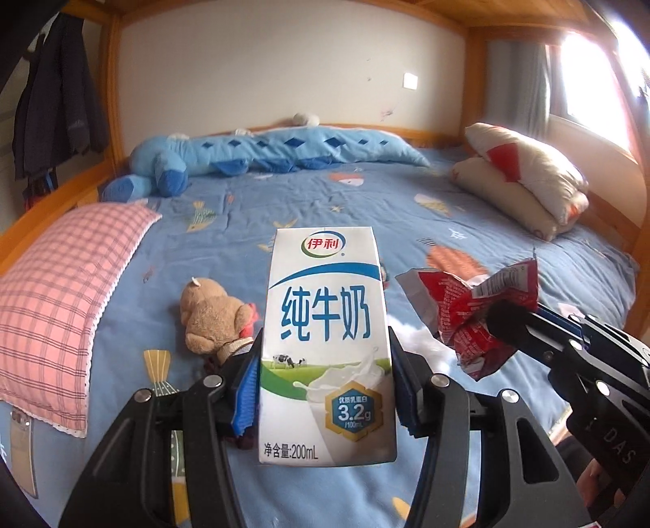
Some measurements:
Along the camera's viewing axis, the white milk carton at column 325, row 345 is 3.7 in out.
Between the spot at column 288, row 440 and the spot at column 380, row 227, the one that lies farther from the camera is the spot at column 380, row 227.
Between the spot at column 409, row 89 and the blue fish-print bed at column 366, row 211, the one more in the foreground is the blue fish-print bed at column 366, row 211.
The nearer to the camera, of the spot at column 411, row 425 and the spot at column 468, row 135, is the spot at column 411, row 425.
